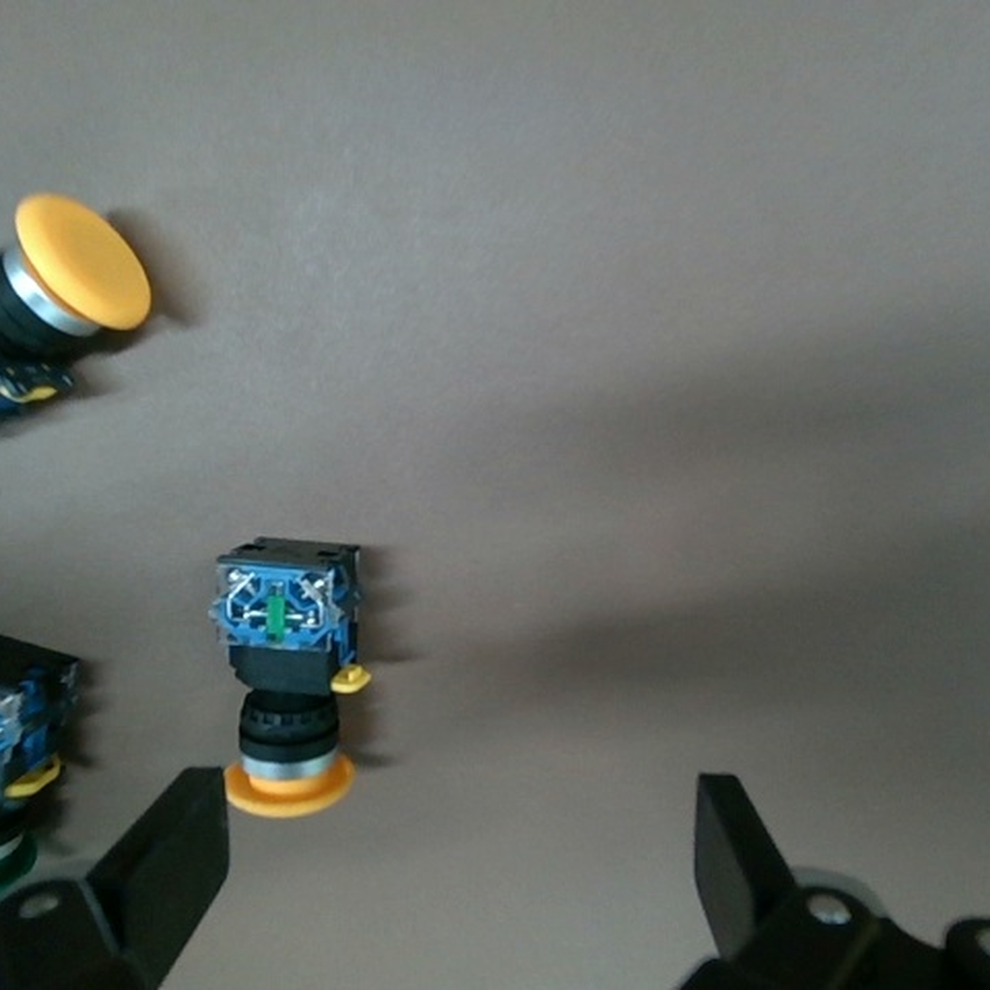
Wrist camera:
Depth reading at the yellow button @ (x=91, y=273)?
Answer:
20.9cm.
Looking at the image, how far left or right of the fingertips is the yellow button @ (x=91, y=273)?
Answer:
10.2cm to the left.
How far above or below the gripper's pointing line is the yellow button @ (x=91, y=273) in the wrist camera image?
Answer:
11.3cm up.
